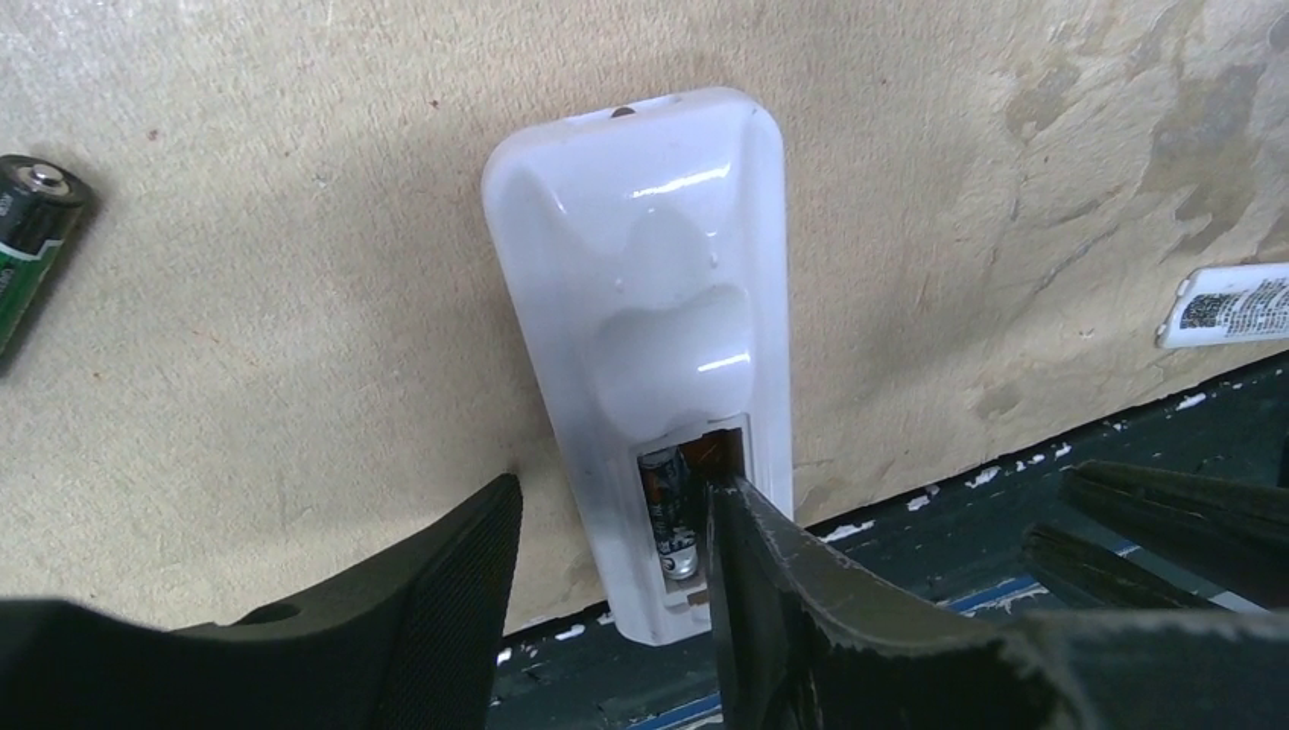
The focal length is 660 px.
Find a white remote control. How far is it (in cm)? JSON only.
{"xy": [652, 291], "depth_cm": 10.6}
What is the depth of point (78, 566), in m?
0.133
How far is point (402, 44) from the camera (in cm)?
9.6
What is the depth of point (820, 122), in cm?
11.9
